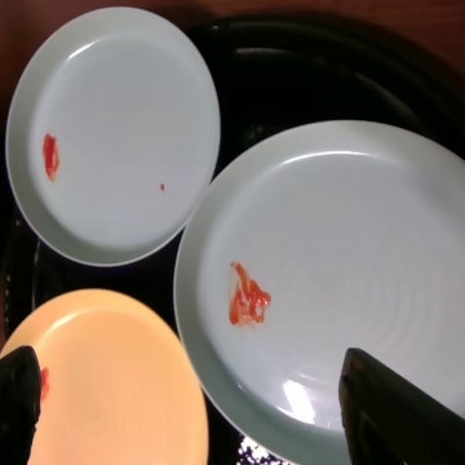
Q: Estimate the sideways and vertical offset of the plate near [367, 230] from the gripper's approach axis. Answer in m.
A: right 0.099 metres; down 0.024 metres
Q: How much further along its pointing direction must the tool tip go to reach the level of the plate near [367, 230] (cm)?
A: approximately 13.7 centimetres
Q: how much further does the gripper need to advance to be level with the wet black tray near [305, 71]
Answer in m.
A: approximately 0.205 metres
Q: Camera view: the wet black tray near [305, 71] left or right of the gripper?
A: right
